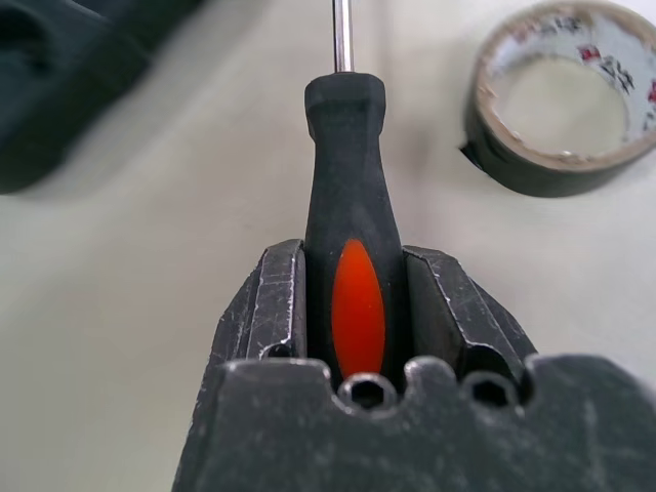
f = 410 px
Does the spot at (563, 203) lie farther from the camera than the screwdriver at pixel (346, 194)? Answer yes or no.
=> yes
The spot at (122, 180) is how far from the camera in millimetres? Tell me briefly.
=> Seen from the camera, the spot at (122, 180) lies at a depth of 132 mm.
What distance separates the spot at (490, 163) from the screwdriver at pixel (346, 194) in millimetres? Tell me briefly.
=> The straight-line distance between the spot at (490, 163) and the screwdriver at pixel (346, 194) is 49 mm.
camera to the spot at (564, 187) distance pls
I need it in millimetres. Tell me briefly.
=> The distance from the camera to the spot at (564, 187) is 107 mm.
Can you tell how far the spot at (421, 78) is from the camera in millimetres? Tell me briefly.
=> From the lens, the spot at (421, 78) is about 128 mm away.
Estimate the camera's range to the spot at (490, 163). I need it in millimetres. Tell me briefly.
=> In this image, the depth of the spot at (490, 163) is roughly 114 mm.
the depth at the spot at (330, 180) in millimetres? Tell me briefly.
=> The camera sees the spot at (330, 180) at a depth of 94 mm.
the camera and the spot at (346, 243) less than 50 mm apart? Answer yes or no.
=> no
